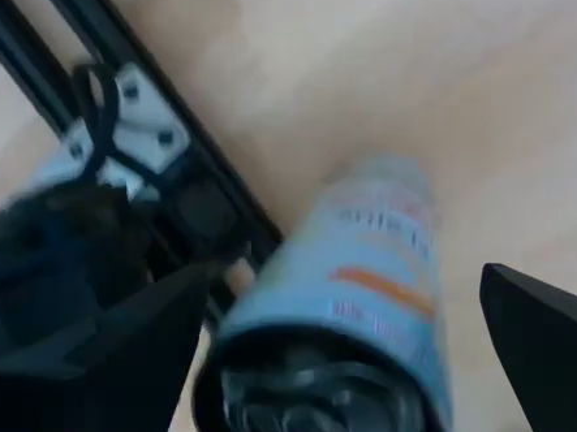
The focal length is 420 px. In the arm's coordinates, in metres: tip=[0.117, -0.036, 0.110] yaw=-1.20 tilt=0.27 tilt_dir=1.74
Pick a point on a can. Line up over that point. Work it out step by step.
Can: at (343, 297)
Where the gripper would land: (335, 282)
Error right in the image ≈ 0.003 m
Error up in the image ≈ 0.003 m
Image right, in the arm's axes = (cos(yaw), sin(yaw)) = (cos(-1.20), sin(-1.20)) = (0.362, -0.932)
Image up, in the arm's axes = (-sin(yaw), cos(yaw)) = (0.932, 0.362)
Move = error right * image right + error up * image up = 0.003 * (0.362, -0.932) + 0.003 * (0.932, 0.362) = (0.004, -0.002) m
Goal = tip + move = (0.117, -0.036) + (0.004, -0.002) = (0.121, -0.038) m
Distance to move = sqrt(0.004^2 + (-0.002)^2) = 0.004 m
Lined up before the move (within 0.02 m)? 0.004 < 0.02, so yes
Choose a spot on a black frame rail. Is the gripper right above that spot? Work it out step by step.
Black frame rail: at (205, 191)
Where the gripper would land: (335, 282)
Error right in the image ≈ -0.089 m
Error up in the image ≈ -0.006 m (measured parallel to the ground, though from here the point appears above the landing spot)
Image right, in the arm's axes = (cos(yaw), sin(yaw)) = (cos(-1.20), sin(-1.20)) = (0.362, -0.932)
Image up, in the arm's axes = (-sin(yaw), cos(yaw)) = (0.932, 0.362)
Move = error right * image right + error up * image up = -0.089 * (0.362, -0.932) + (-0.006) * (0.932, 0.362) = (-0.038, 0.081) m
Goal = tip + move = (0.117, -0.036) + (-0.038, 0.081) = (0.079, 0.045) m
Distance to move = sqrt((-0.038)^2 + 0.081^2) = 0.089 m
Lined up (within 0.02 m)? 0.089 >= 0.02, so no
